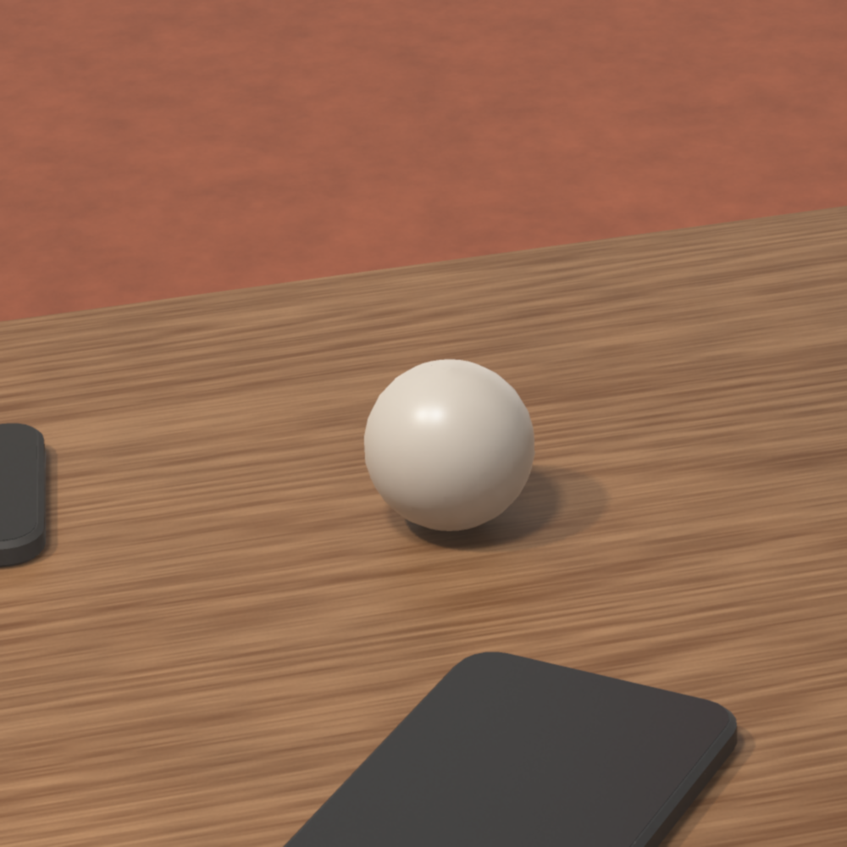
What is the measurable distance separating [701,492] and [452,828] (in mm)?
189

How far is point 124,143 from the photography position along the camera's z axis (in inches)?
142.55

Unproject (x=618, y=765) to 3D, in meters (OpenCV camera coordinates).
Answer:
(0.047, 0.083, 0.833)

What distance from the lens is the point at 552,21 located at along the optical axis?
12.737 feet

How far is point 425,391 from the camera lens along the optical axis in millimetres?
934

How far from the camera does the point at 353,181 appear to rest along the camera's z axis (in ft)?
11.501

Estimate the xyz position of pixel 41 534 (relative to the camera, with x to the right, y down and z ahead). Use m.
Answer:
(-0.105, 0.031, 0.952)

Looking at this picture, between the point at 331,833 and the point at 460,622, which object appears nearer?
the point at 331,833

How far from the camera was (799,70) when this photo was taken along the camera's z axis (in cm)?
371.9

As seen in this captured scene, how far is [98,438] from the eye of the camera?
3.330 ft

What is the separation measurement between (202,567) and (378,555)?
0.158 feet

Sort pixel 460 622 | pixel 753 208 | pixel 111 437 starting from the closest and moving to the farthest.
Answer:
pixel 460 622
pixel 111 437
pixel 753 208

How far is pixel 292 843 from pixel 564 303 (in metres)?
0.314

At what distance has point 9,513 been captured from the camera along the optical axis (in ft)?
3.147

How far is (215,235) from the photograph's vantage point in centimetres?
340.3

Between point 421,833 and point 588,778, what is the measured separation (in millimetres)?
45

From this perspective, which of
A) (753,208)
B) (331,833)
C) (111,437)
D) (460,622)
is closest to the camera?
(331,833)

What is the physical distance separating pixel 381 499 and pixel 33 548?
10.0 cm

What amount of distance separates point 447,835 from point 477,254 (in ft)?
8.331

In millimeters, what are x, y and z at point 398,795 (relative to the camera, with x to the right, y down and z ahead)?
(-6, 89, 826)

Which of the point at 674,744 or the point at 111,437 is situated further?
the point at 111,437

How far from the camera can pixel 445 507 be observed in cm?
93.5
